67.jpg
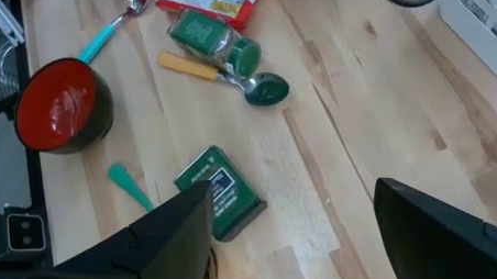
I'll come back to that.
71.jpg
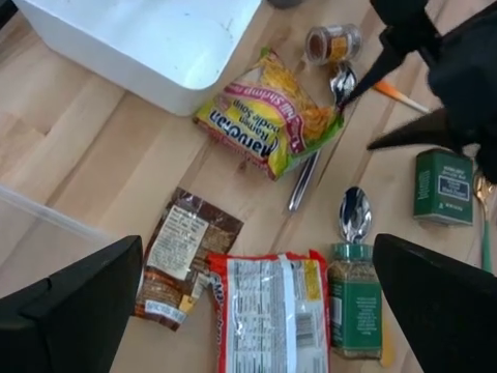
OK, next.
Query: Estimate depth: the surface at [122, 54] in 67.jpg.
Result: 49.4 cm
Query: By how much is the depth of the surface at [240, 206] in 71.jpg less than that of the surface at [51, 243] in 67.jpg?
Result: 8.9 cm
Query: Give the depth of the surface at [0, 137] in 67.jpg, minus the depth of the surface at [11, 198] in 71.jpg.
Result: 141.2 cm
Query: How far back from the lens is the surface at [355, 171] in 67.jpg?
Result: 34.9 cm
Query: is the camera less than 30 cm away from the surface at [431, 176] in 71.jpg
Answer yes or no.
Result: no
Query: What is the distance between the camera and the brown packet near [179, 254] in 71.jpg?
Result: 31.2 cm
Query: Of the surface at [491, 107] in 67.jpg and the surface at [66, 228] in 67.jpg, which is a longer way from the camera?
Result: the surface at [66, 228] in 67.jpg
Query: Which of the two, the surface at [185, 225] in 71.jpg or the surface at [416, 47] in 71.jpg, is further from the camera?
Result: the surface at [185, 225] in 71.jpg
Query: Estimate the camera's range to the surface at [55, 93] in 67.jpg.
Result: 44.5 cm
